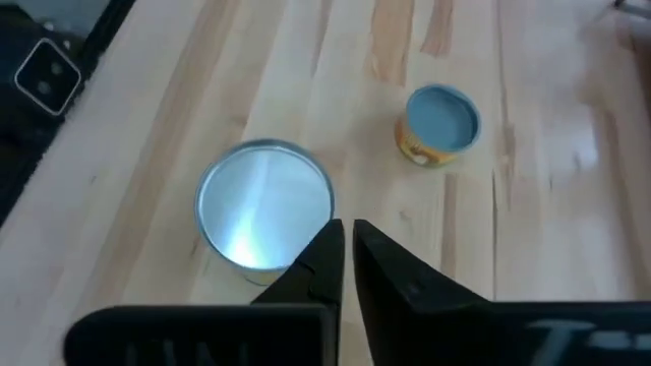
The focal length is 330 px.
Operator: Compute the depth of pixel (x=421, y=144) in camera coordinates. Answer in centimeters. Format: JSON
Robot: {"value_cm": 26.7}
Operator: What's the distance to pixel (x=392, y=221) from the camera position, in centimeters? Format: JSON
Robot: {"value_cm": 26.9}
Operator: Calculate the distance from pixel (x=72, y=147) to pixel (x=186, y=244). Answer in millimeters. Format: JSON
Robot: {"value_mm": 126}
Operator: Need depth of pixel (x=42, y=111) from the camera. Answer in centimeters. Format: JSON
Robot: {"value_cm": 25.3}
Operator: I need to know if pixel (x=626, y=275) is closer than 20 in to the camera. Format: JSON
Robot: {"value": true}
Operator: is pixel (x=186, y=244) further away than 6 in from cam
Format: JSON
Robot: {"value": true}
